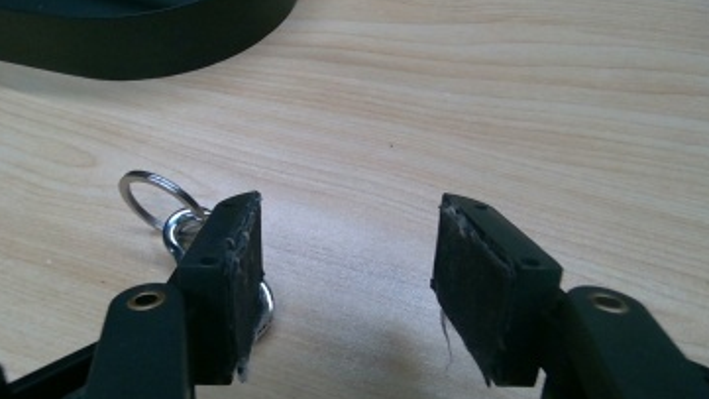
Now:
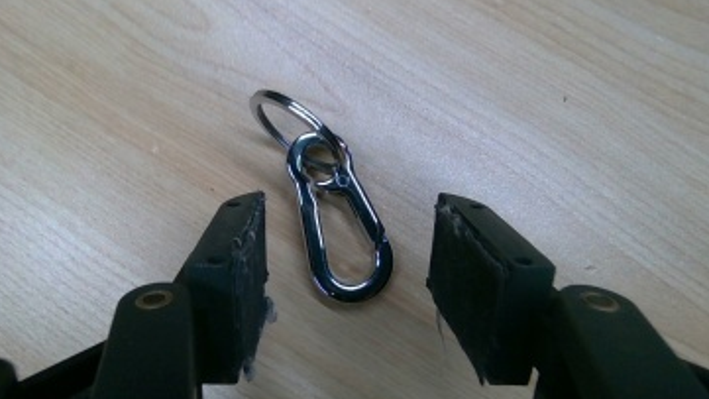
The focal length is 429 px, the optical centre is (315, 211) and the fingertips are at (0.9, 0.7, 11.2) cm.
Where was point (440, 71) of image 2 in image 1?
[287, 150]
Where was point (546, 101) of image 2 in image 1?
[377, 150]
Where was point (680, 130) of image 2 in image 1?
[488, 146]
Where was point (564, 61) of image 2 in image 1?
[382, 122]
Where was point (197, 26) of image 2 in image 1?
[86, 164]
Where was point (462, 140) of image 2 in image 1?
[313, 191]
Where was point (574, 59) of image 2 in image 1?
[389, 120]
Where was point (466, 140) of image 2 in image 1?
[316, 190]
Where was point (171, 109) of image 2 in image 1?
[64, 226]
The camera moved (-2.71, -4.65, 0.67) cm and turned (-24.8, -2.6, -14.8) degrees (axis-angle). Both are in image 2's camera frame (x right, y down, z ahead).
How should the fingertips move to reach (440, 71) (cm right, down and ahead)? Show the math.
In image 1: (287, 150)
Lens distortion: small
Corrected for the turn = (287, 150) rotated by (24.8, 2.6, 14.8) degrees = (350, -68)
Parallax in y = -68 - 71 = -139 px
Pixels from centre = -68 - 211 = -279 px
Depth = (focal length * move down - pixels from centre * move ahead) / parallax = (429 * (-4.65) - (-279) * 0.67) / (-139) = (-1994.85 - (-186.93)) / (-139) = -1807.92 / (-139) = 13.0 cm
Right of the camera = (x - centre x) * depth / focal length = (440 - 315) * 13.0 / 429 = 3.8 cm
Down from the camera = (y - centre y) * depth / focal length = (71 - 211) * 13.0 / 429 = -4.2 cm
From the fingertips = (right, down, depth) - fingertips = (3.8, -4.2, 13.0) - (0.9, 0.7, 11.2) = (2.9, -4.9, 1.8) cm
Would closing now pinch that exact spot? no
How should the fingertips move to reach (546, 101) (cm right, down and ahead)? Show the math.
In image 1: (377, 150)
Lens distortion: small
Corrected for the turn = (377, 150) rotated by (24.8, 2.6, 14.8) degrees = (452, -40)
Parallax in y = -40 - 101 = -141 px
Pixels from centre = -40 - 211 = -251 px
Depth = (focal length * move down - pixels from centre * move ahead) / parallax = (429 * (-4.65) - (-251) * 0.67) / (-141) = (-1994.85 - (-168.17)) / (-141) = -1826.68 / (-141) = 13.0 cm
Right of the camera = (x - centre x) * depth / focal length = (546 - 315) * 13.0 / 429 = 7.0 cm
Down from the camera = (y - centre y) * depth / focal length = (101 - 211) * 13.0 / 429 = -3.3 cm
From the fingertips = (right, down, depth) - fingertips = (7.0, -3.3, 13.0) - (0.9, 0.7, 11.2) = (6.1, -4.0, 1.8) cm
Would closing now pinch that exact spot? no
